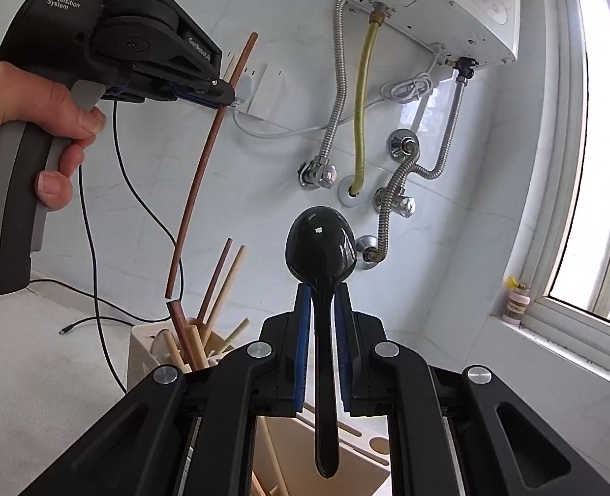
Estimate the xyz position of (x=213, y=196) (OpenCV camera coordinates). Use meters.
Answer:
(-0.144, -0.078, 0.452)

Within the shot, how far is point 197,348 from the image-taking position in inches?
5.61

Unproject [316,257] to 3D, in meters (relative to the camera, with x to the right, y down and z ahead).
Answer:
(0.005, 0.004, 0.128)

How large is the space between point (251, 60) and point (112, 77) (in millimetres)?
361

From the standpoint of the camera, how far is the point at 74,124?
0.335ft

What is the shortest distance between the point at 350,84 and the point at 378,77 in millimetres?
63

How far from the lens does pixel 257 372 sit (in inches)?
2.97

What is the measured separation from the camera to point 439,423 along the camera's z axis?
0.175ft

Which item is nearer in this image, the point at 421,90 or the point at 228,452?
the point at 228,452

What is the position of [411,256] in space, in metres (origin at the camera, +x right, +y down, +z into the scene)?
(0.212, 0.019, 0.582)

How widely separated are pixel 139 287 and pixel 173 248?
3.76 inches

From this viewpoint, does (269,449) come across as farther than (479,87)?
No

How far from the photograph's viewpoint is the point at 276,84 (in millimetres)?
420

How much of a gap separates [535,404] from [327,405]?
19.00 inches

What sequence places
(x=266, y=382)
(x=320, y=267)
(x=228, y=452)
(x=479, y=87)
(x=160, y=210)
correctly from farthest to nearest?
(x=479, y=87)
(x=160, y=210)
(x=320, y=267)
(x=266, y=382)
(x=228, y=452)

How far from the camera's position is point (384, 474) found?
149mm

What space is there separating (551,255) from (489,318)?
17.9 cm

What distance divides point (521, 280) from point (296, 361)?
1.958ft

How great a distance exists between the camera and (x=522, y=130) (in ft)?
1.554

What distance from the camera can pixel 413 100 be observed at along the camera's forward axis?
1.512 feet

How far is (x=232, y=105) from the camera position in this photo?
1.311 ft

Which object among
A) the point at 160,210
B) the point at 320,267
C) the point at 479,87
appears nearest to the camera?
the point at 320,267

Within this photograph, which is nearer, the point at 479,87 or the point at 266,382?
the point at 266,382
